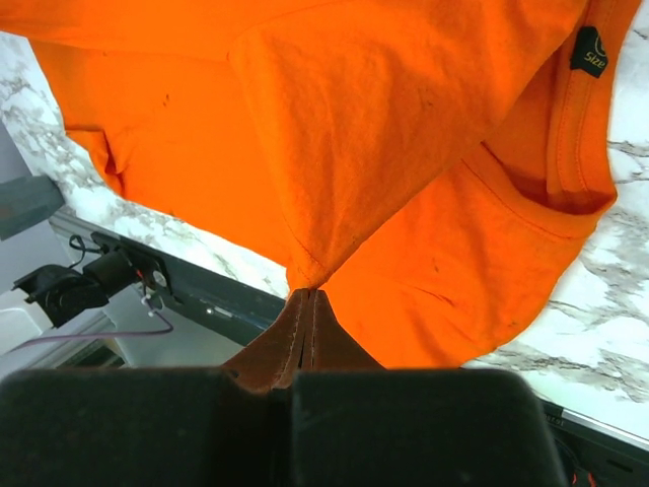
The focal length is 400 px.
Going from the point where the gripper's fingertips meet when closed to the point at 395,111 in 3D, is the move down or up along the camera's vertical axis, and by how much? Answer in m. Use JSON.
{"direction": "up", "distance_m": 0.069}

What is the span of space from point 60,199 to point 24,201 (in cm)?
5.4

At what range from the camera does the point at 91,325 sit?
2.903ft

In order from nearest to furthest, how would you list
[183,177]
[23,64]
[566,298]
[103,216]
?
[566,298], [183,177], [23,64], [103,216]

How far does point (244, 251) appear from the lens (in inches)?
17.47

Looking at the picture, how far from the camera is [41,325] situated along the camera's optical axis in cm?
52.7

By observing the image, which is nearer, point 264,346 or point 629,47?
point 264,346

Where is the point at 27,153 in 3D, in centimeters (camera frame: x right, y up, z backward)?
(-51.4, 15.8, -67.5)

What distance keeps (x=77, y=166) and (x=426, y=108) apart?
0.599 metres

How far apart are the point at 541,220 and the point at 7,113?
777mm

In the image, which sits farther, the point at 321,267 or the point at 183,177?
the point at 183,177

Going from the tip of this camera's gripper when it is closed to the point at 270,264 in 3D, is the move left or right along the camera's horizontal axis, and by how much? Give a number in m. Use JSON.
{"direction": "left", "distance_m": 0.055}

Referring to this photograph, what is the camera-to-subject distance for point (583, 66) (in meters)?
0.179

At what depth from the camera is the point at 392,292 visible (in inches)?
13.04

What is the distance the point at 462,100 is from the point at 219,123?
10.01 inches

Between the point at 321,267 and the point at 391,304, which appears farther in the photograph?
the point at 391,304

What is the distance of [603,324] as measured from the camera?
25.1 cm

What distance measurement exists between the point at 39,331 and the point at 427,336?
51.3cm

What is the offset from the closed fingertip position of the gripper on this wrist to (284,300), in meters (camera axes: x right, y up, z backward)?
(-0.042, -0.043, -0.301)

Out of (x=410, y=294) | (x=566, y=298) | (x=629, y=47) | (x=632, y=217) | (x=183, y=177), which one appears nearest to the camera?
(x=629, y=47)

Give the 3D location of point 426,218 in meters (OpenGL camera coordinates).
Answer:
(0.069, 0.019, -0.279)

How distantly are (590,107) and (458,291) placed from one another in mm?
150

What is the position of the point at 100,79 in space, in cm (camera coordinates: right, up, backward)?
(-24.5, 17.9, -42.6)

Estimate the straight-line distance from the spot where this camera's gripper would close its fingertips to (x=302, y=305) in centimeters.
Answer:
2.3

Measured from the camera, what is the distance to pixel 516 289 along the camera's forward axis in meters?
0.265

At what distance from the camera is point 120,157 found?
481 millimetres

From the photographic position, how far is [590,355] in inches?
10.52
